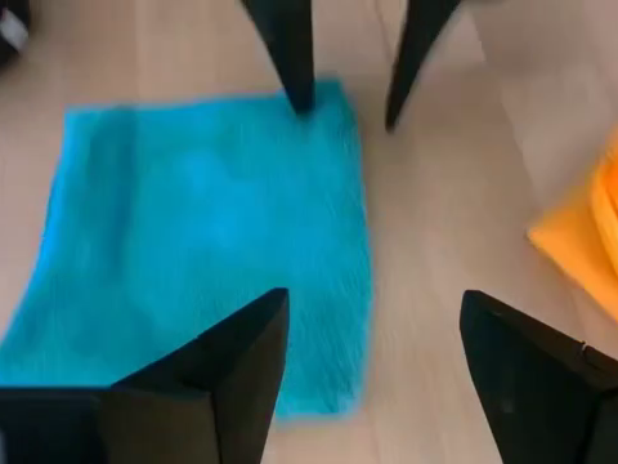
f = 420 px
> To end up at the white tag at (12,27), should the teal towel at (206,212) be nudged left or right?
Left.
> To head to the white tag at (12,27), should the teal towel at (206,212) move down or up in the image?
Up.
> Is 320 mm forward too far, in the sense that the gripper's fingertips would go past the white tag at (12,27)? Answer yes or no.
Yes.
